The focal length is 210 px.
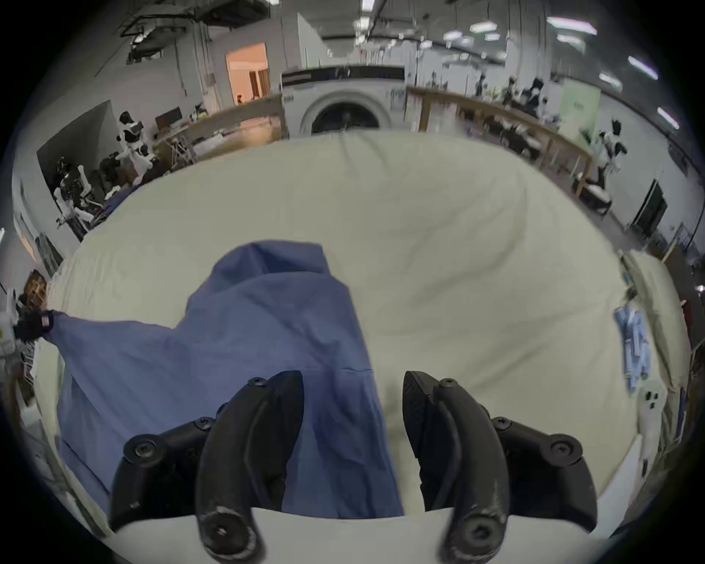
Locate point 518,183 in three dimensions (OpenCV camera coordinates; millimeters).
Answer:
(377, -223, 340)

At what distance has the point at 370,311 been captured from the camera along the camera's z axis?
0.575ft

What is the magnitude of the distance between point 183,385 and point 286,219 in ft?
0.764

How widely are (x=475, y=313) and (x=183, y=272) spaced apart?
341 millimetres

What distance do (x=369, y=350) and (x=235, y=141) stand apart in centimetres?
181.2

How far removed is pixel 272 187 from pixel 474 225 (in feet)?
1.061

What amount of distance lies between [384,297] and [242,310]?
142 millimetres

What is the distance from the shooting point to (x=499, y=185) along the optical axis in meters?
0.320

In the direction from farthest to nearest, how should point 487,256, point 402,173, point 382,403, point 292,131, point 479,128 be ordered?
point 479,128 > point 292,131 > point 402,173 > point 487,256 > point 382,403

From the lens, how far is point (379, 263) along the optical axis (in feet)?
0.676

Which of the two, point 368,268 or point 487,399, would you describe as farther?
point 368,268

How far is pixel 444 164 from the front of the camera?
0.362m

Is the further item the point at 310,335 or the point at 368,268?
the point at 368,268

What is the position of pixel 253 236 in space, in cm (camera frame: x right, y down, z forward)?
(-12.7, -5.8, 24.4)

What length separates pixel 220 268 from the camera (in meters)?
0.214

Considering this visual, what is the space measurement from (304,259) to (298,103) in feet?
3.233

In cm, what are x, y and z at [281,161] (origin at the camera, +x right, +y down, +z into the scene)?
(-16.1, -27.7, 40.9)

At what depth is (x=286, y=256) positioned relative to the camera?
0.222 metres

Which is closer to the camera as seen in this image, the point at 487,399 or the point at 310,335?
the point at 487,399

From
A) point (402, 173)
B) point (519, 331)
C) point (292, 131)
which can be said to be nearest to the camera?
point (519, 331)

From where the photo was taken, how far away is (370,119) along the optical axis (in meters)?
0.830

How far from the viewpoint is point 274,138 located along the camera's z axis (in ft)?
3.516

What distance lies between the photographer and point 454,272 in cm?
19.6
